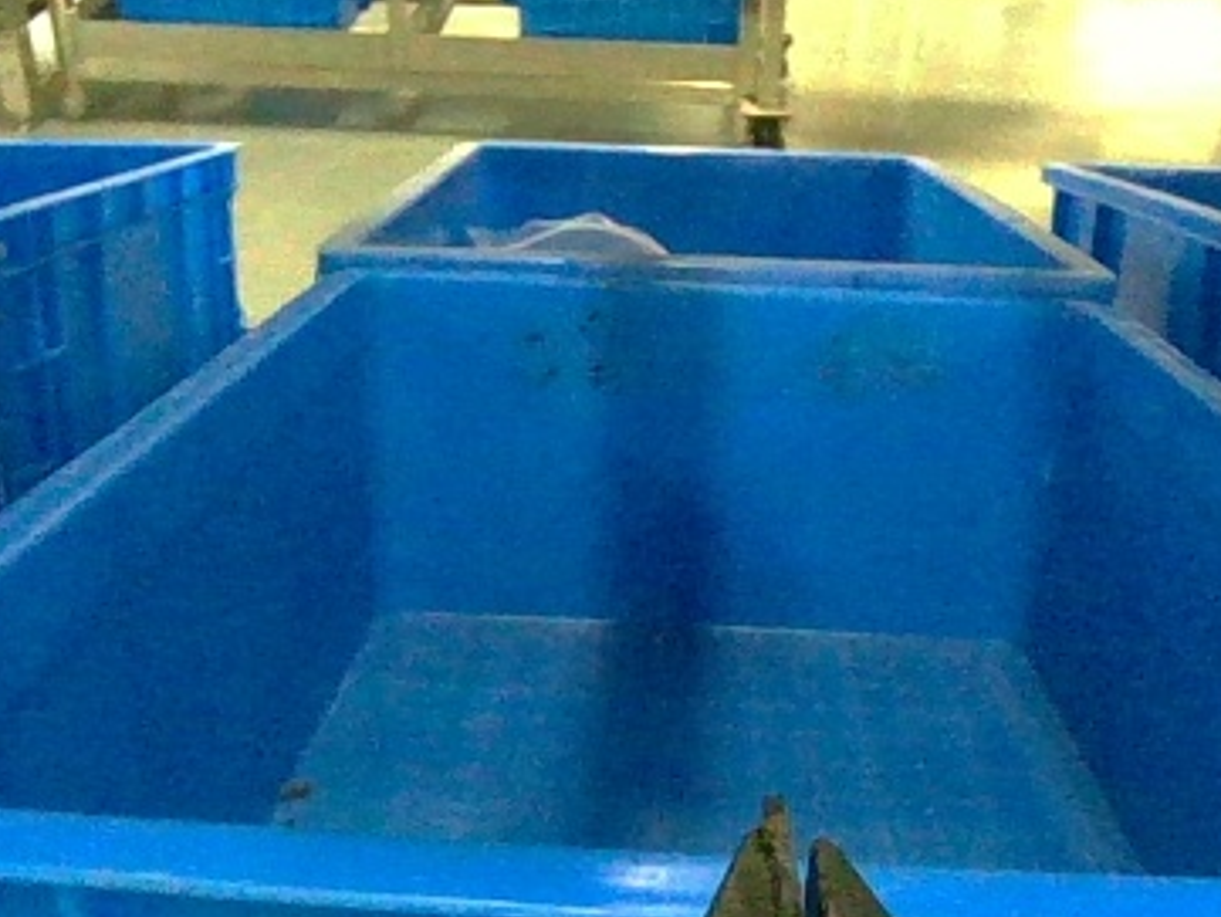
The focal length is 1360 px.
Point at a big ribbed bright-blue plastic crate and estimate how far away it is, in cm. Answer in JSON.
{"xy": [732, 214], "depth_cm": 97.8}
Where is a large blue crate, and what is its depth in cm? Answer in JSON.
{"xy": [312, 766], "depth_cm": 50.2}
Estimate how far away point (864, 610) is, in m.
0.615
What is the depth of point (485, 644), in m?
0.595
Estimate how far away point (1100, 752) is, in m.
0.502
